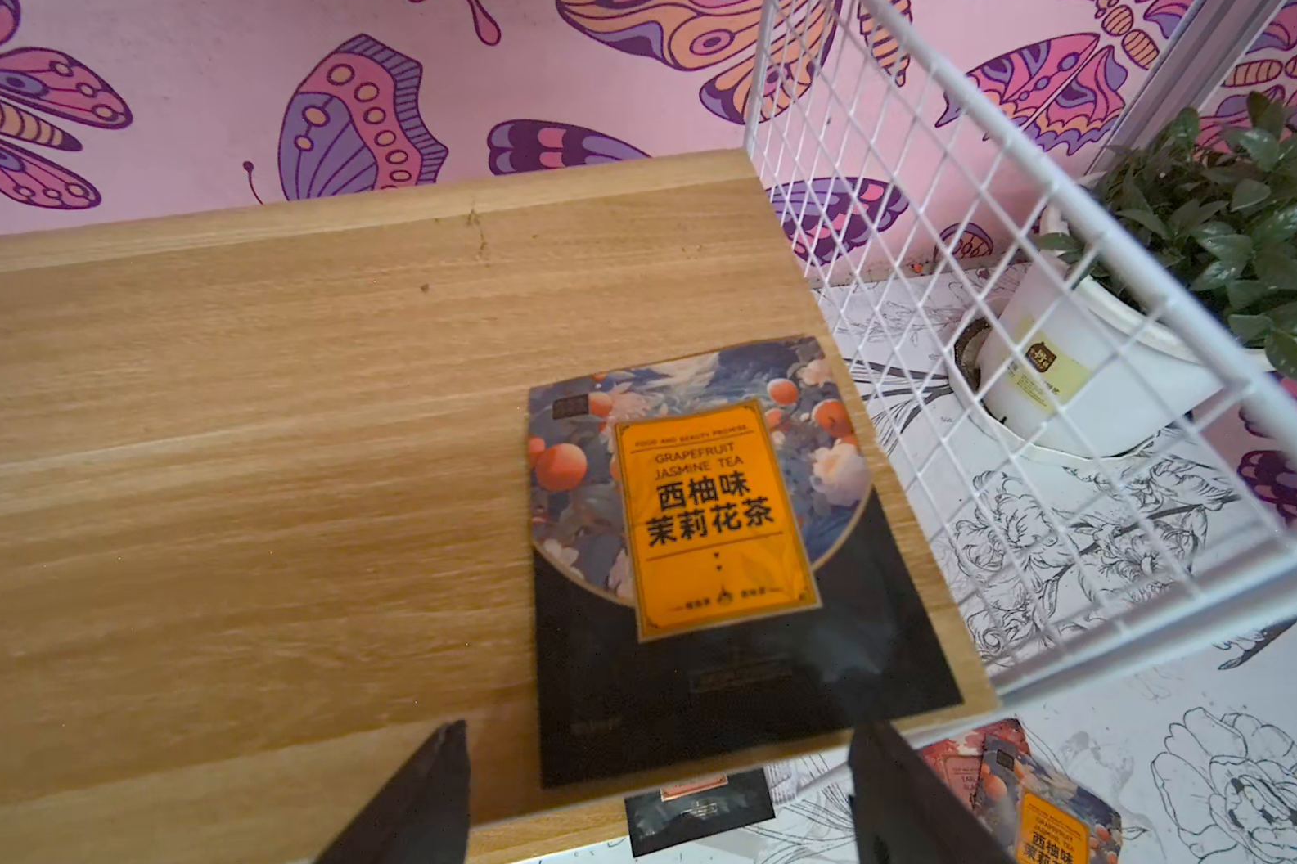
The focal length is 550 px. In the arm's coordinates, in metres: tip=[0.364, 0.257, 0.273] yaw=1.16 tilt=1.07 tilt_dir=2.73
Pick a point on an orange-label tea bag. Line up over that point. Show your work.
Orange-label tea bag: at (720, 562)
Spot straight below the gripper: (664, 763)
Error right in the picture ≈ 0.012 m
Error up in the picture ≈ 0.036 m
Picture right, in the arm's axes = (cos(yaw), sin(yaw)) = (cos(1.16), sin(1.16)) = (0.399, 0.917)
Picture up, in the arm's axes = (-sin(yaw), cos(yaw)) = (-0.917, 0.399)
Move = error right × picture right + error up × picture up = 0.012 × (0.399, 0.917) + 0.036 × (-0.917, 0.399) = (-0.028, 0.025) m
New position = tip + move = (0.364, 0.257) + (-0.028, 0.025) = (0.336, 0.282) m
Distance to move = √((-0.028)² + 0.025²) = 0.038 m
Lined up to begin with (within 0.02 m)? 0.038 ≥ 0.02, so no
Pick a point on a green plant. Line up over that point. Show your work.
Green plant: at (1255, 214)
Spot straight below the gripper: (664, 763)
Error right in the picture ≈ 0.318 m
Error up in the picture ≈ 0.254 m
Picture right, in the arm's axes = (cos(yaw), sin(yaw)) = (cos(1.16), sin(1.16)) = (0.399, 0.917)
Picture up, in the arm's axes = (-sin(yaw), cos(yaw)) = (-0.917, 0.399)
Move = error right × picture right + error up × picture up = 0.318 × (0.399, 0.917) + 0.254 × (-0.917, 0.399) = (-0.106, 0.393) m
New position = tip + move = (0.364, 0.257) + (-0.106, 0.393) = (0.258, 0.650) m
Distance to move = √((-0.106)² + 0.393²) = 0.407 m
Lined up to begin with (within 0.02 m)? 0.407 ≥ 0.02, so no
